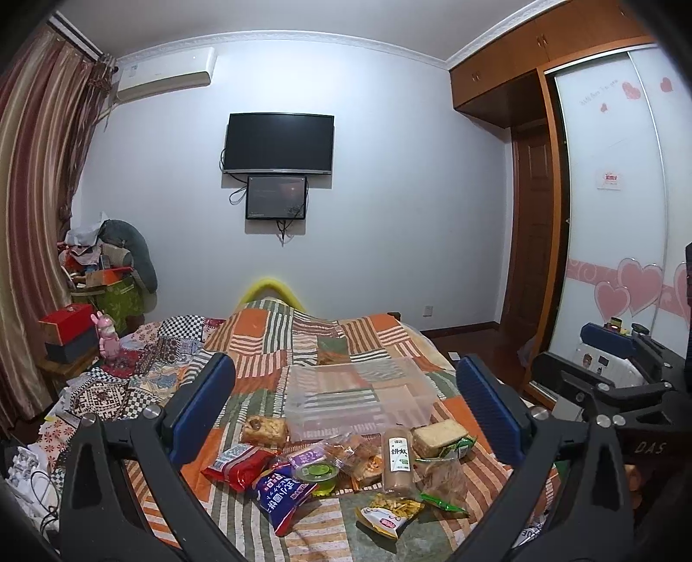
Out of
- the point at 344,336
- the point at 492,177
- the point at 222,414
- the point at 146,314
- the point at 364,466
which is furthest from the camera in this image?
the point at 492,177

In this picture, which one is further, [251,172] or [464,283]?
[464,283]

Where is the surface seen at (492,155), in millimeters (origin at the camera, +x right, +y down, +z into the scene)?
(1334, -1140, 2000)

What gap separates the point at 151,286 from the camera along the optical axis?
1.474m

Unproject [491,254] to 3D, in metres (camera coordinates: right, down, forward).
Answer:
(1.324, -0.225, 2.191)

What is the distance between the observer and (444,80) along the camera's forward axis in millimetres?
1751

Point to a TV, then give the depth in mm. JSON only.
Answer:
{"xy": [279, 143], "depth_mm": 1540}

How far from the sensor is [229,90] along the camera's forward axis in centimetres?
141.4

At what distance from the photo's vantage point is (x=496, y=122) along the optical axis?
1883 mm

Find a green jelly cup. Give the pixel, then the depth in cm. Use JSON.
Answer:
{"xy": [320, 474], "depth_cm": 27.8}

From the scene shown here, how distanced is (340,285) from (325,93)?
4.720ft

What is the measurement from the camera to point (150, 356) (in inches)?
32.35

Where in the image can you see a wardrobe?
(614, 216)

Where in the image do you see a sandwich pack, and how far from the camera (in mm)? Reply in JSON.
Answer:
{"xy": [439, 439], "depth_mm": 330}

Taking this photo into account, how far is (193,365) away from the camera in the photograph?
2.171 feet

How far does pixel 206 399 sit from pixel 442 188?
2170mm

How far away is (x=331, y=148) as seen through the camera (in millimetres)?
1633

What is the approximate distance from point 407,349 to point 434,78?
87.95 inches

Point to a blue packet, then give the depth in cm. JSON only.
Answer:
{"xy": [281, 491], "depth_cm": 24.4}

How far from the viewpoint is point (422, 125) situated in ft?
5.894

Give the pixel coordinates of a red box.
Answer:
[69,322]

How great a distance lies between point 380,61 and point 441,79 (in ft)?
1.890

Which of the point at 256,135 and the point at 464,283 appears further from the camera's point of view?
the point at 464,283
